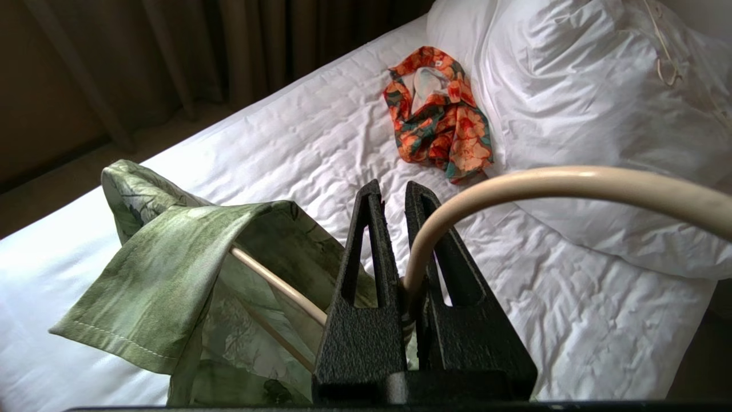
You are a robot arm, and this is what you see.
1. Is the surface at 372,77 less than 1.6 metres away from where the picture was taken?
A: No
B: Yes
B: Yes
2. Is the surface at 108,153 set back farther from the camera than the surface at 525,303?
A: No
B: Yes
B: Yes
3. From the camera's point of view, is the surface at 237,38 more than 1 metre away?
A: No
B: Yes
B: Yes
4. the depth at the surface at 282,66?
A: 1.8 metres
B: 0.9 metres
A: 1.8 metres
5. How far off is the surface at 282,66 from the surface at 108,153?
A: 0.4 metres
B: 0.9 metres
B: 0.9 metres
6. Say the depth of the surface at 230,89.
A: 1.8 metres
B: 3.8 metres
A: 1.8 metres
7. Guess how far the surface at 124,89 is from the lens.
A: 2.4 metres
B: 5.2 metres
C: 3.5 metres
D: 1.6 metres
D: 1.6 metres
